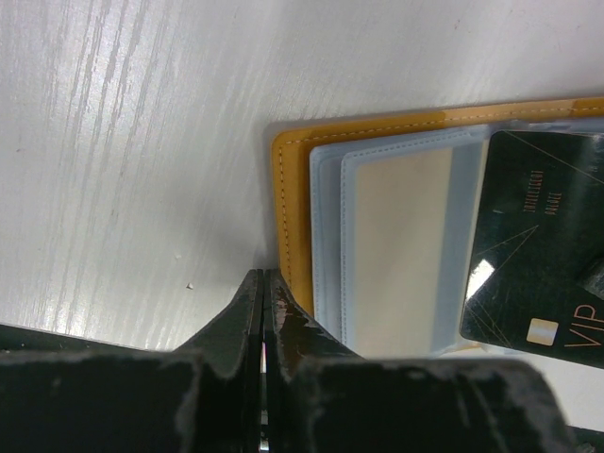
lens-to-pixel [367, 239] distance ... 5.8 inches
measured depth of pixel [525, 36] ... 5.2 inches
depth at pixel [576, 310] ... 5.9 inches
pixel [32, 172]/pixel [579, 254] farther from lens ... pixel [579, 254]
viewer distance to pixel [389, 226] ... 5.8 inches
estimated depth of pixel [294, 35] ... 4.7 inches
